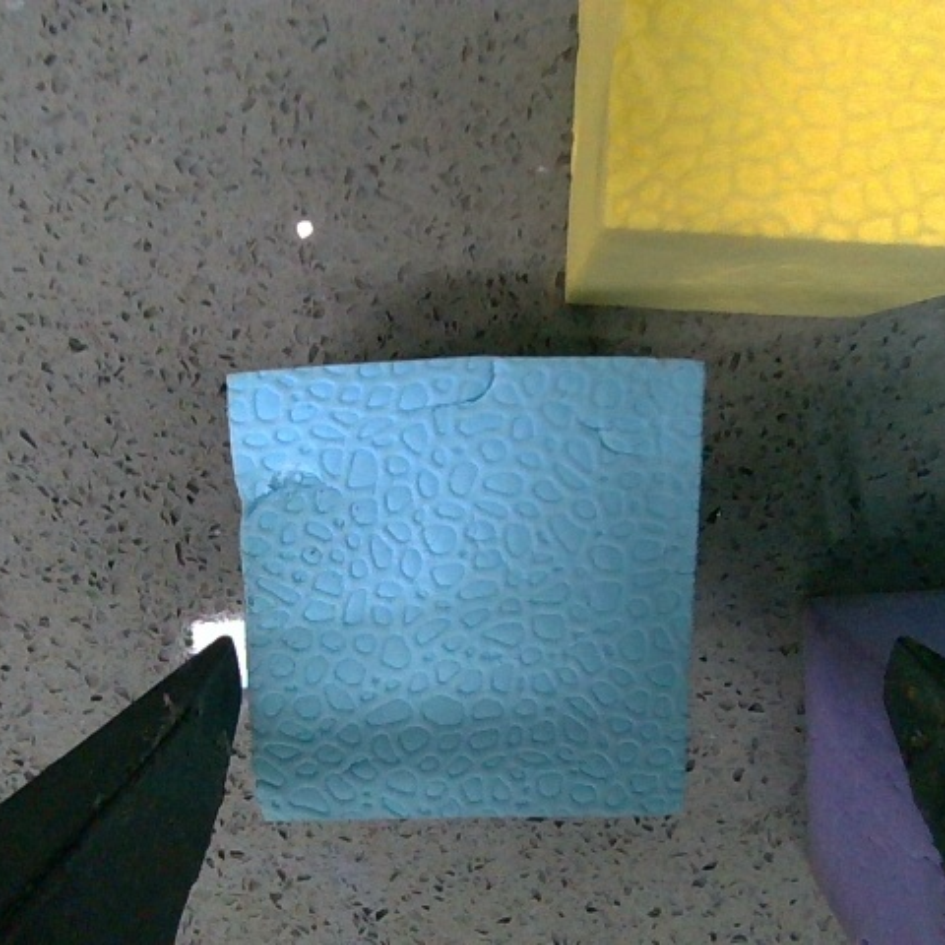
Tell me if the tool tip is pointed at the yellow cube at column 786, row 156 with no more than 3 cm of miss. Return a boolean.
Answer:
false
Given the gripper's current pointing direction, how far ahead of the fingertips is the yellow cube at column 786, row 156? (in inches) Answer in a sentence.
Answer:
Ignoring sideways offset, the yellow cube at column 786, row 156 is ahead of the fingertips along the approach axis by 0.5 in.
